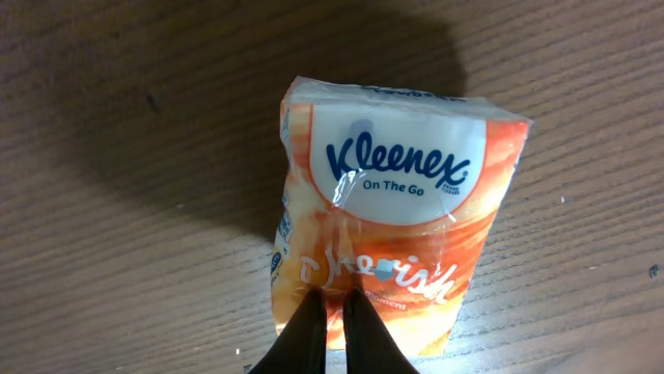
> From where this photo was taken, how far away is the spot at (82, 29)?
3.4 inches
> Find the distance between the spot at (560, 235) and the camera.
4.6 inches
> Quick one: depth of the spot at (133, 75)?
3.6 inches
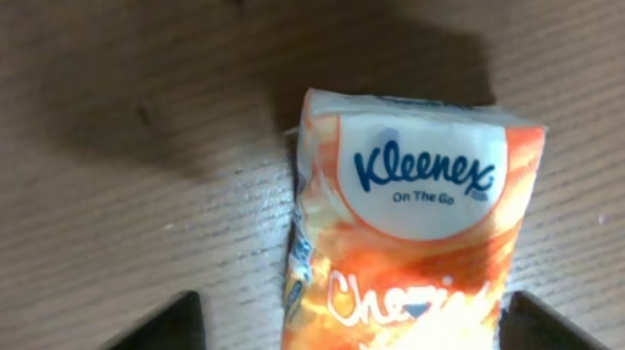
> From where this photo was taken, how far away is the spot at (0, 243)?
5.3 inches
> Find the distance between the spot at (421, 204) and the camera.
3.6 inches
> Quick one: depth of the spot at (285, 131)?
4.8 inches
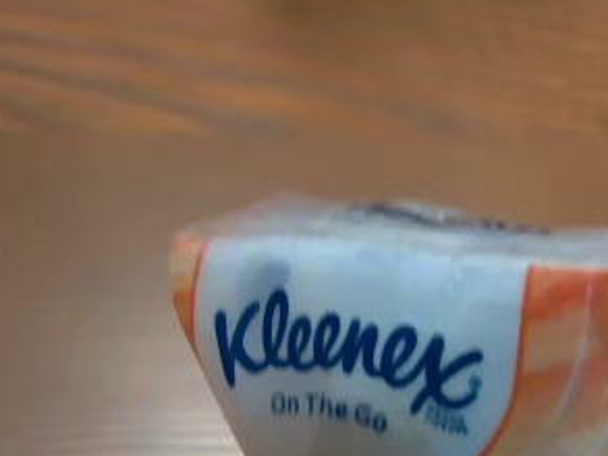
> From where this photo was taken, how far away is the spot at (447, 311)?
2.4 inches
> Find the distance between the spot at (144, 278) and the camera.
11.5 inches
> Quick one: depth of the spot at (283, 94)?
11.2 inches
